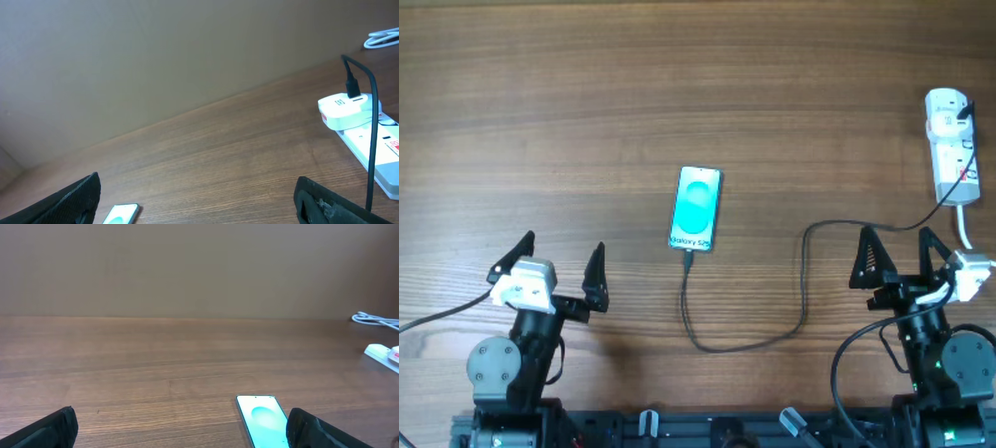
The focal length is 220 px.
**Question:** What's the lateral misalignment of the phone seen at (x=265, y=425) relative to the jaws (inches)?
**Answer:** right: 4.6

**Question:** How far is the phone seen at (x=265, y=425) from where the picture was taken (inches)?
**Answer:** 12.3

